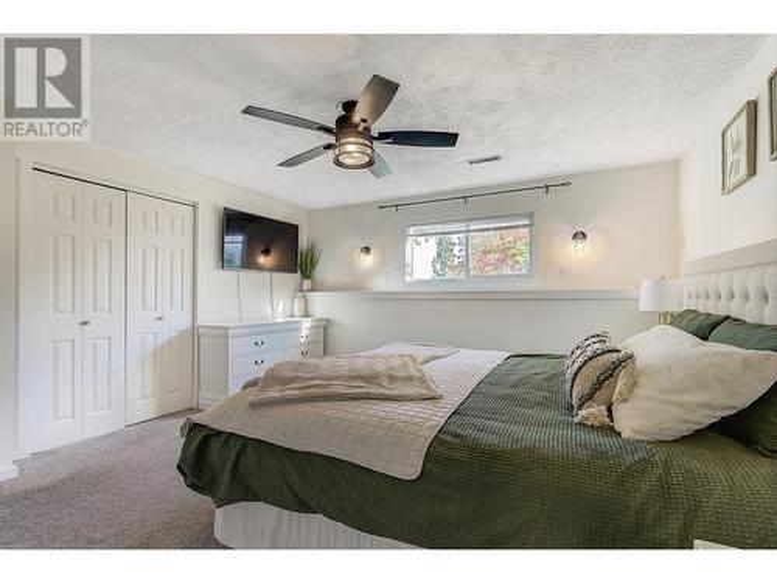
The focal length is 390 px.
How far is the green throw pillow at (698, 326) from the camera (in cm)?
194.9
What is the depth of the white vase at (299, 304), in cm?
504.3
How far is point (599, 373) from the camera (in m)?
1.409
